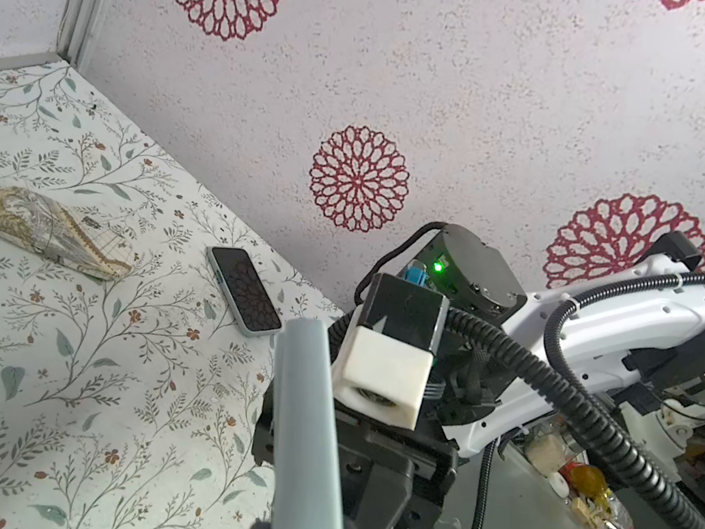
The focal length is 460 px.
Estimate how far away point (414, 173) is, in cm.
73.8
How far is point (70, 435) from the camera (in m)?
0.425
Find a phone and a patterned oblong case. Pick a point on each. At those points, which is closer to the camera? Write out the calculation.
Phone: pixel (232, 265), depth ≈ 67.9 cm
Patterned oblong case: pixel (68, 237), depth ≈ 51.4 cm
Compare the depths: 51.4 < 67.9
Closer: patterned oblong case
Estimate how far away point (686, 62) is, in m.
0.572
